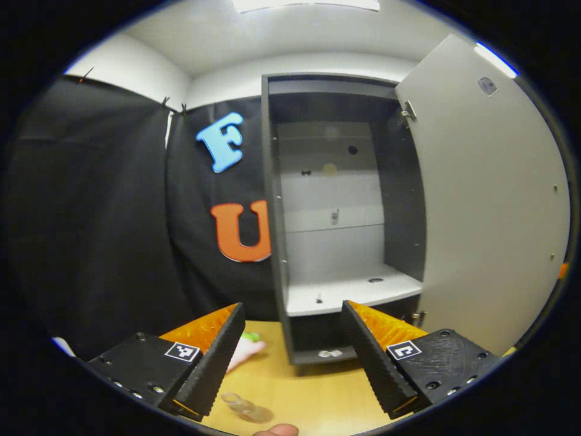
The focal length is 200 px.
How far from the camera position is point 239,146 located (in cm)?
82.0

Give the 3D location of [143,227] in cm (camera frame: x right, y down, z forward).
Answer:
(-63.3, 4.5, 65.6)

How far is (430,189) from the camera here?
1.095 feet

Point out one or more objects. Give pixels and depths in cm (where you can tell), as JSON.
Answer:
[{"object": "bottle", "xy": [242, 407]}, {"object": "soft toy", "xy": [243, 354], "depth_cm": 43.8}, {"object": "cabinet", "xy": [335, 218], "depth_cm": 59.9}, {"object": "table", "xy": [310, 393]}]

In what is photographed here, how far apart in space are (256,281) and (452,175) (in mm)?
799

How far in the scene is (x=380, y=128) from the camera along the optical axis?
0.52 meters

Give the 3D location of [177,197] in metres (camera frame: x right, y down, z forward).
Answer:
(-0.530, -0.110, 0.797)

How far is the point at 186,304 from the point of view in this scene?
783 millimetres

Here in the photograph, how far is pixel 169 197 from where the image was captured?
79.1 centimetres

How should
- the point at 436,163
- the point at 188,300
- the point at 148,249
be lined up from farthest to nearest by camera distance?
the point at 188,300, the point at 148,249, the point at 436,163

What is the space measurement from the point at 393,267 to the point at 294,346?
0.40m

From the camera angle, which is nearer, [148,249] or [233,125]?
[148,249]

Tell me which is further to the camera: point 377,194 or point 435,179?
point 377,194

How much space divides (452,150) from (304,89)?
352 millimetres

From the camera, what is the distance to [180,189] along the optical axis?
80.4 centimetres

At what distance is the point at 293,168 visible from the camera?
607mm

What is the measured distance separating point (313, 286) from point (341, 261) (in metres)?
0.17

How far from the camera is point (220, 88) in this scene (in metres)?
0.82
